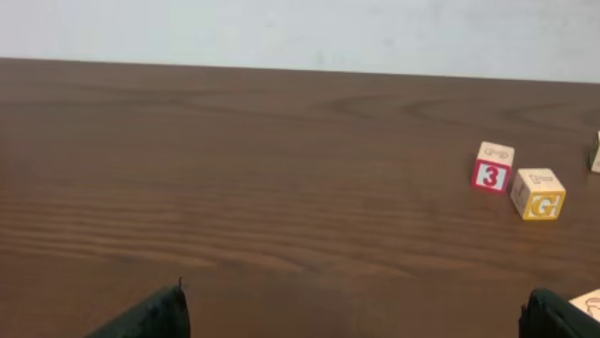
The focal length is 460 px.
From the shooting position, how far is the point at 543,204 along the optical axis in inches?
13.59

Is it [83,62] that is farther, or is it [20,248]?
[83,62]

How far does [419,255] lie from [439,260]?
0.01 metres

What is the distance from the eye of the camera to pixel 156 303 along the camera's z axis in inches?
3.48

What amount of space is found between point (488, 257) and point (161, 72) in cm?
46.6

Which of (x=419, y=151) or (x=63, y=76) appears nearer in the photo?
(x=419, y=151)

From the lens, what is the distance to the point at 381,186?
399mm

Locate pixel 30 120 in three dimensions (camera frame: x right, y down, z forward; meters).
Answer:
(-0.279, -0.051, 0.518)

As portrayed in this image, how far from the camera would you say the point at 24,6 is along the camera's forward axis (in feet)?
2.02

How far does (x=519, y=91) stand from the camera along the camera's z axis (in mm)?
544

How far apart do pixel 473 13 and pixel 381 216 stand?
0.32 metres

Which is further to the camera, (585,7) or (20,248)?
(585,7)

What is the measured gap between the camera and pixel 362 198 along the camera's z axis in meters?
0.39

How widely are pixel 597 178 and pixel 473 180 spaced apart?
120mm

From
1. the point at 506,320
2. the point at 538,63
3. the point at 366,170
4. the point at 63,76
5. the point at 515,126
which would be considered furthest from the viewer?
the point at 63,76

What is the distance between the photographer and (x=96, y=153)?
46.0 cm

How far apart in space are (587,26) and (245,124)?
43.0cm

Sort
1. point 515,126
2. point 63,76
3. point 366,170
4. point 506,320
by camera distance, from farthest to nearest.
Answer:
point 63,76 → point 515,126 → point 366,170 → point 506,320

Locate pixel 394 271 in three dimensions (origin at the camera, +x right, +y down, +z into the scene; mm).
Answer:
(66, 71, 319)

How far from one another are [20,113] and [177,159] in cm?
20.8

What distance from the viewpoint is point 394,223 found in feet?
1.18

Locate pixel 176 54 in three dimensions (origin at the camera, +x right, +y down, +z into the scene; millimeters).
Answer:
(-160, -150, 625)

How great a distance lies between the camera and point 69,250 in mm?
353
